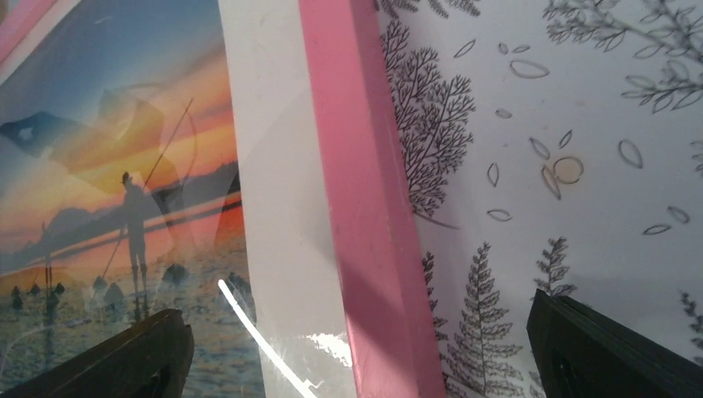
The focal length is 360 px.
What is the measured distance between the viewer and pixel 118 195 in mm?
205

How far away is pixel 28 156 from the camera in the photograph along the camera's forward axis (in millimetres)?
278

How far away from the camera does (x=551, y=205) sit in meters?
0.099

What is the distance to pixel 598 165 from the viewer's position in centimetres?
9.4

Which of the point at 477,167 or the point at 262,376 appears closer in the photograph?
the point at 477,167

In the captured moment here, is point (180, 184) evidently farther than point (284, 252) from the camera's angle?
Yes

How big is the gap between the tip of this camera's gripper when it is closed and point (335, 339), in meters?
0.036

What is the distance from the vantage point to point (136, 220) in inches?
7.63

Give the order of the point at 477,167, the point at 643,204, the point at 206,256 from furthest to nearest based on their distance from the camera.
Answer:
the point at 206,256
the point at 477,167
the point at 643,204

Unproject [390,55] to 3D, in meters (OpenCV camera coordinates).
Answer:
(0.013, -0.053, 0.128)

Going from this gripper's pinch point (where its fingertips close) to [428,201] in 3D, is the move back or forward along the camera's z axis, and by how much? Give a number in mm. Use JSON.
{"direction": "forward", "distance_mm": 23}

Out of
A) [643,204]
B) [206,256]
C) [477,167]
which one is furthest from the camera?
[206,256]

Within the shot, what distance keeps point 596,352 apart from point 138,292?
0.202 m

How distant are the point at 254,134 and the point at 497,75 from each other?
0.097m

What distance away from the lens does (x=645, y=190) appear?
8.9 centimetres

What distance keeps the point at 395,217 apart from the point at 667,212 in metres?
0.068

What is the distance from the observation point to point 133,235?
19.4 cm

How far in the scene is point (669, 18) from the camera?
3.47 inches

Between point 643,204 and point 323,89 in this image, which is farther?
point 323,89

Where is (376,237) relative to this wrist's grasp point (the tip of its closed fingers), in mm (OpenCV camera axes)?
(5, -23, 10)

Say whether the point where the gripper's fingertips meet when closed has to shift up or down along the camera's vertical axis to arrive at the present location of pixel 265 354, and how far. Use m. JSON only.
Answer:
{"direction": "down", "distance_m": 0.027}

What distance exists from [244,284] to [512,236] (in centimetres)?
10.6

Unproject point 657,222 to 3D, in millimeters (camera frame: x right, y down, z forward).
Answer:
(76, 5, 87)

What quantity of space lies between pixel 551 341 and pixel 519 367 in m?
0.015

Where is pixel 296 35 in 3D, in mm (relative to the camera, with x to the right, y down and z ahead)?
(-23, -67, 142)

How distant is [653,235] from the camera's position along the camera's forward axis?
0.087 metres

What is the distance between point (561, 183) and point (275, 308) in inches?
4.30
